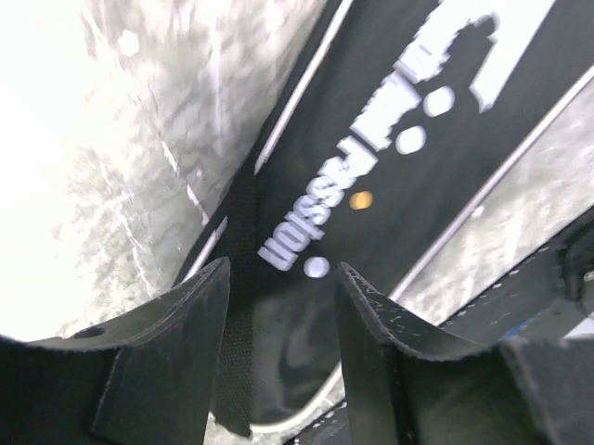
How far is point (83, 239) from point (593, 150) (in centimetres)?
38.5

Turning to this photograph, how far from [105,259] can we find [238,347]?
75mm

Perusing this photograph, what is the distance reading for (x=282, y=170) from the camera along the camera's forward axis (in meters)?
0.165

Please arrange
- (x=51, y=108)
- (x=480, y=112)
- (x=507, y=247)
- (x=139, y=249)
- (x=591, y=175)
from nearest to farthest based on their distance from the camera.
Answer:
(x=51, y=108), (x=139, y=249), (x=480, y=112), (x=507, y=247), (x=591, y=175)

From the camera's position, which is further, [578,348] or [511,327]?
[511,327]

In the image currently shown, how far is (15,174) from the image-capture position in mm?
146

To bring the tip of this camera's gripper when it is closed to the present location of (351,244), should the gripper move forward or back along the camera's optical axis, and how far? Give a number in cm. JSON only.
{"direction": "forward", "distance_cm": 2.9}

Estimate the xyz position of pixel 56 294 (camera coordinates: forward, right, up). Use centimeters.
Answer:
(16.4, -11.0, -3.2)

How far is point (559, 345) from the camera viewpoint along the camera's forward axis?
3.4cm

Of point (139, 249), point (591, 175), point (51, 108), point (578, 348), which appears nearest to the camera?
point (578, 348)

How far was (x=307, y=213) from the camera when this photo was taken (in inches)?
6.63

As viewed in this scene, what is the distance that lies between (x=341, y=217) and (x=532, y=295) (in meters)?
0.253

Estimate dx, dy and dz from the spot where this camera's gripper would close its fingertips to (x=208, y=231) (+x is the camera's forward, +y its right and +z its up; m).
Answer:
(0.023, -0.035, 0.015)

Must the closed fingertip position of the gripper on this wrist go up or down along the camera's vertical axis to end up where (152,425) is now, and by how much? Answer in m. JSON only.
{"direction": "down", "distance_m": 0.023}

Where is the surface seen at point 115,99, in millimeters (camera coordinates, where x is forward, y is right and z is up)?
(153, -76, 53)

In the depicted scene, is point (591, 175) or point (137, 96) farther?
point (591, 175)

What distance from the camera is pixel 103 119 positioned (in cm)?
15.3

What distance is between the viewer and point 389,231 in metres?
0.188

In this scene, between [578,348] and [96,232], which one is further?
[96,232]

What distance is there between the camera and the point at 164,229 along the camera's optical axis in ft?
0.580

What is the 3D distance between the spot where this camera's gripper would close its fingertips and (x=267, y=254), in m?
0.019

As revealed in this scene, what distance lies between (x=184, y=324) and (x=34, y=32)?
0.129 m

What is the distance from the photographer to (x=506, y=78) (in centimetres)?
20.0

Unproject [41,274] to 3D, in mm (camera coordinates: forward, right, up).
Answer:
(160, -113, -22)

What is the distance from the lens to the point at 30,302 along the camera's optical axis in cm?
16.1

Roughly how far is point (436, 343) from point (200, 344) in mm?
65

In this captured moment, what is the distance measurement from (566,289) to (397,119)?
0.960ft
